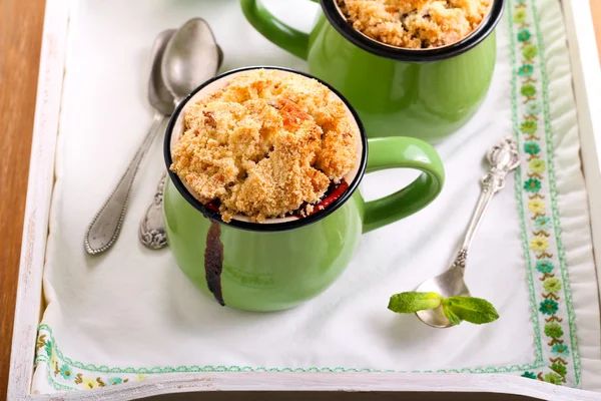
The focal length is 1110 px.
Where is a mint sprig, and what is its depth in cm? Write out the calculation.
Position in the image: (448, 305)
Edge pixels: (390, 300), (498, 314)
Apparent span = √((498 - 390)² + (314 - 300)²) = 109 px
Physical span ≈ 5.0 cm
Depth = focal length × physical span / apparent span = 1110 × 5.0 / 109 = 50.9 cm
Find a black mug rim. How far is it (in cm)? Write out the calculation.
Position in the image: (263, 225)
Edge pixels: (163, 152), (364, 174)
Apparent span = √((364 - 163)² + (174 - 152)²) = 202 px
Physical span ≈ 8.2 cm
Depth = focal length × physical span / apparent span = 1110 × 8.2 / 202 = 45.1 cm
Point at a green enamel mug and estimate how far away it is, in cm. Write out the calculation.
Position in the image: (289, 240)
Edge pixels: (175, 258), (444, 173)
Apparent span = √((444 - 175)² + (258 - 173)²) = 282 px
Physical span ≈ 12.1 cm
Depth = focal length × physical span / apparent span = 1110 × 12.1 / 282 = 47.6 cm
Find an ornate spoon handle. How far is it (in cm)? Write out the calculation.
Position in the image: (118, 201)
Edge pixels: (91, 254), (160, 114)
Apparent span = √((160 - 91)² + (254 - 114)²) = 156 px
Physical span ≈ 7.6 cm
Depth = focal length × physical span / apparent span = 1110 × 7.6 / 156 = 54.1 cm
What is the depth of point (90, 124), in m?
0.574
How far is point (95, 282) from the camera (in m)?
0.526
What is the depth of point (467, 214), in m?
0.553
